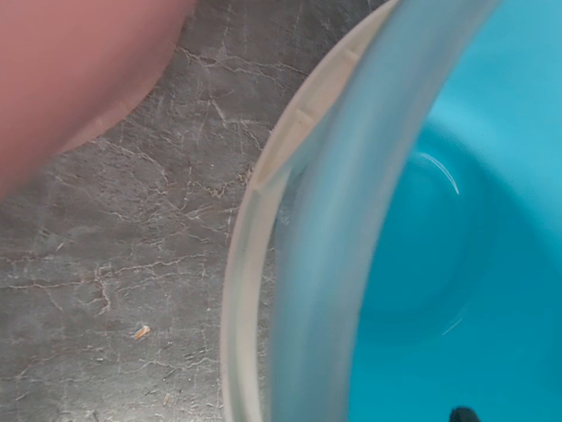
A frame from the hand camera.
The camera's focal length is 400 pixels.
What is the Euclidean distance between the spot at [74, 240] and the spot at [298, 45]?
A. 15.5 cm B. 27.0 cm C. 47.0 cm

A

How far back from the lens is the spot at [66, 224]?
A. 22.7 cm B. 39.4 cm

A

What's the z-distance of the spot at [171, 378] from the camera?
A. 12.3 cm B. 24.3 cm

B

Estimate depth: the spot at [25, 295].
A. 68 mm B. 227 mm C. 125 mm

B

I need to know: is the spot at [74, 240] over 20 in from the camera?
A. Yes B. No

B

